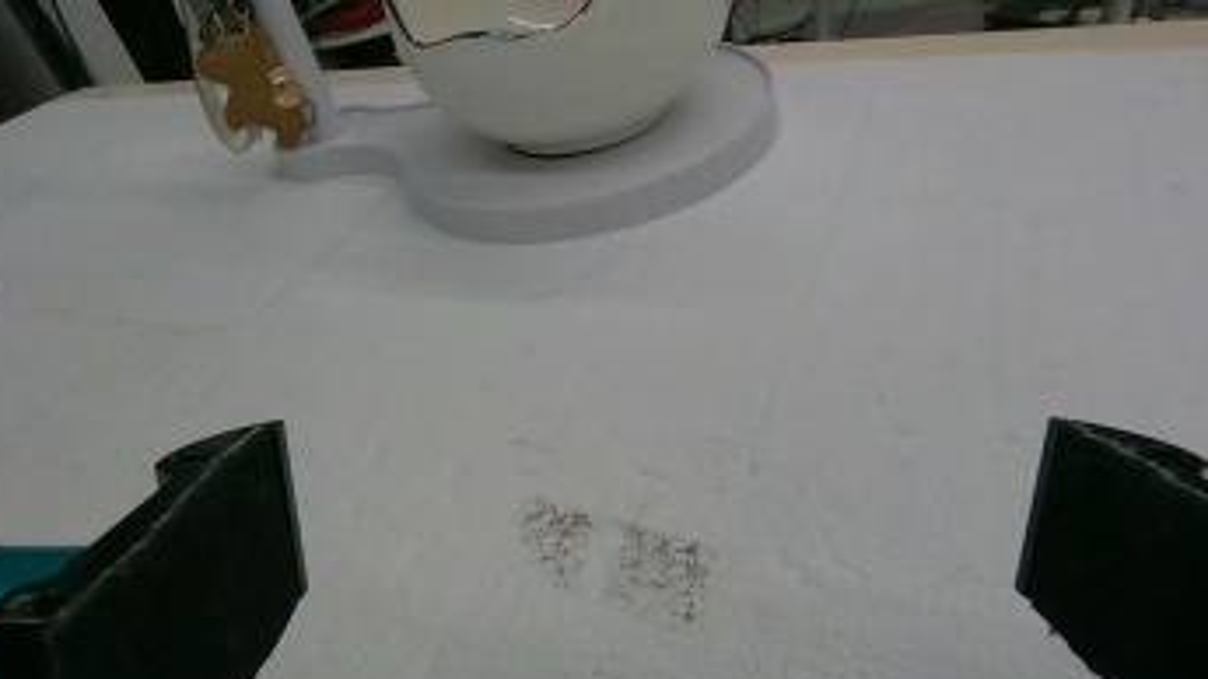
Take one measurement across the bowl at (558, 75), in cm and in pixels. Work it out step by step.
True span ≈ 10.4 cm
Opposite edges: (418, 78), (691, 78)
Apparent span = 691 - 418 = 273 px
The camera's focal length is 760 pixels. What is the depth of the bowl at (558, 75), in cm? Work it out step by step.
Distance from the camera = focal length × true span / apparent span = 760 × 10.4 / 273 = 29.0 cm
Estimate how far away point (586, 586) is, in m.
0.18
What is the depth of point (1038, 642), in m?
0.15
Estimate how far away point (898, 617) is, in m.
0.16
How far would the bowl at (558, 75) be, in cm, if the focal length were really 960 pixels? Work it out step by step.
Distance from the camera = focal length × true span / apparent span = 960 × 10.4 / 273 = 36.6 cm
